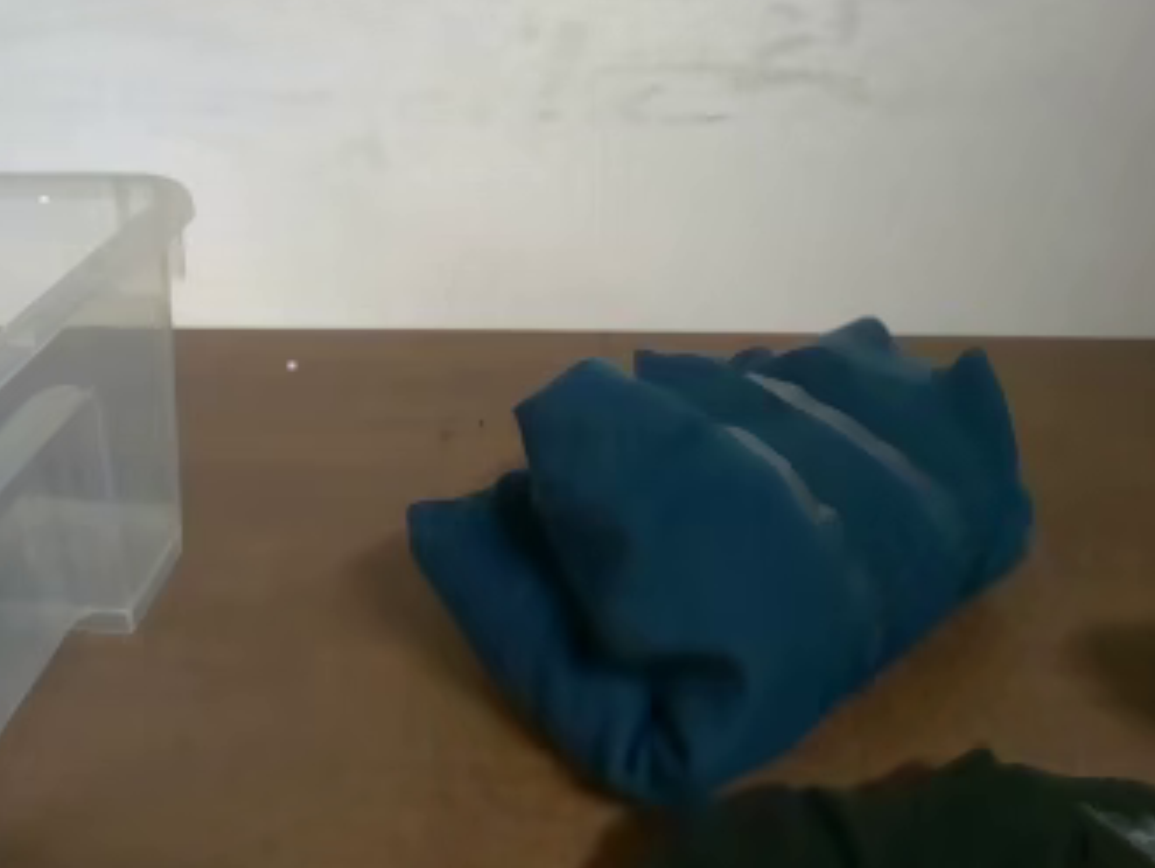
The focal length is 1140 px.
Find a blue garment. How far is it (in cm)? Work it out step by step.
Position in the image: (764, 502)
Edge pixels: (618, 371), (868, 678)
Size in the image = √((868 - 618)² + (678 - 371)²) = 396 px
Actual size ≈ 11.3 cm
Distance from the camera = focal length × actual size / size in the image = 1140 × 11.3 / 396 = 32.5 cm
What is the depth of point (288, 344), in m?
0.61
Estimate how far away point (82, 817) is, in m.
0.32
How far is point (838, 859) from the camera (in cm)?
26.2
